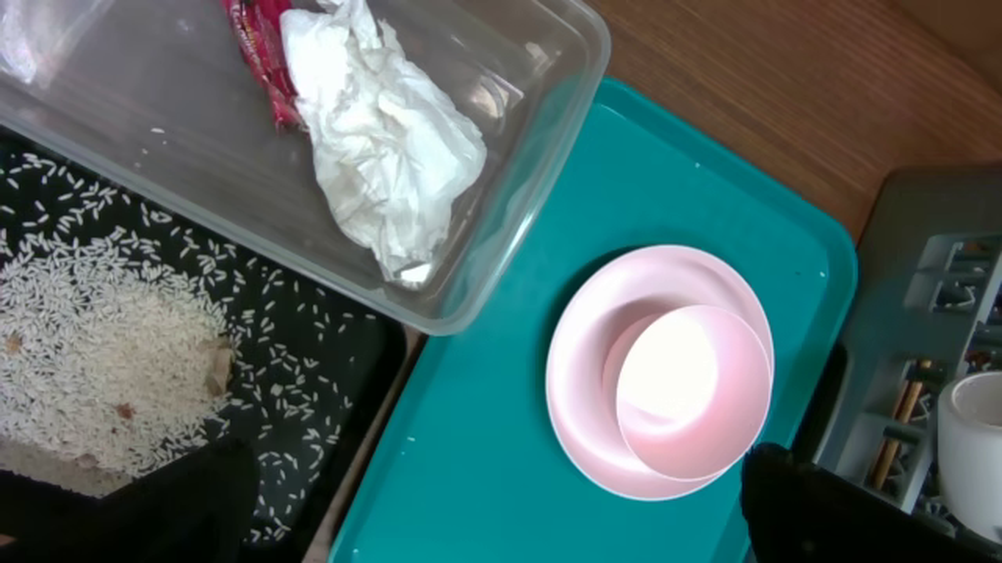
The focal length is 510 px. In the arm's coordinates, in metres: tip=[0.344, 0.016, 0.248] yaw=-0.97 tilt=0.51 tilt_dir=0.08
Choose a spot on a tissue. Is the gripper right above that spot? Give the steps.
Tissue: at (398, 146)
Going straight down, the gripper lands at: (399, 325)
Error right in the image: about -0.004 m
Error up in the image: about 0.109 m
Image right, in the arm's axes = (cos(yaw), sin(yaw)) = (cos(-0.97), sin(-0.97)) = (0.565, -0.825)
Image up, in the arm's axes = (-sin(yaw), cos(yaw)) = (0.825, 0.565)
Move = error right * image right + error up * image up = -0.004 * (0.565, -0.825) + 0.109 * (0.825, 0.565) = (0.088, 0.065) m
Goal = tip + move = (0.344, 0.016) + (0.088, 0.065) = (0.432, 0.081) m
Distance to move = sqrt(0.088^2 + 0.065^2) = 0.109 m
Lined up (within 0.02 m)? 0.109 >= 0.02, so no
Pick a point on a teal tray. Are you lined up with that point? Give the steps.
Teal tray: at (475, 493)
Going straight down, the gripper lands at: (399, 325)
Error right in the image: about 0.054 m
Error up in the image: about -0.121 m
Image right, in the arm's axes = (cos(yaw), sin(yaw)) = (cos(-0.97), sin(-0.97)) = (0.565, -0.825)
Image up, in the arm's axes = (-sin(yaw), cos(yaw)) = (0.825, 0.565)
Move = error right * image right + error up * image up = 0.054 * (0.565, -0.825) + (-0.121) * (0.825, 0.565) = (-0.069, -0.113) m
Goal = tip + move = (0.344, 0.016) + (-0.069, -0.113) = (0.275, -0.097) m
Distance to move = sqrt((-0.069)^2 + (-0.113)^2) = 0.132 m
Lined up (within 0.02 m)? 0.132 >= 0.02, so no
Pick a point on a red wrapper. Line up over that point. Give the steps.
Red wrapper: at (262, 53)
Going straight down, the gripper lands at: (399, 325)
Error right in the image: about -0.078 m
Error up in the image: about 0.153 m
Image right, in the arm's axes = (cos(yaw), sin(yaw)) = (cos(-0.97), sin(-0.97)) = (0.565, -0.825)
Image up, in the arm's axes = (-sin(yaw), cos(yaw)) = (0.825, 0.565)
Move = error right * image right + error up * image up = -0.078 * (0.565, -0.825) + 0.153 * (0.825, 0.565) = (0.082, 0.151) m
Goal = tip + move = (0.344, 0.016) + (0.082, 0.151) = (0.426, 0.167) m
Distance to move = sqrt(0.082^2 + 0.151^2) = 0.172 m
Lined up already (within 0.02 m)? 0.172 >= 0.02, so no
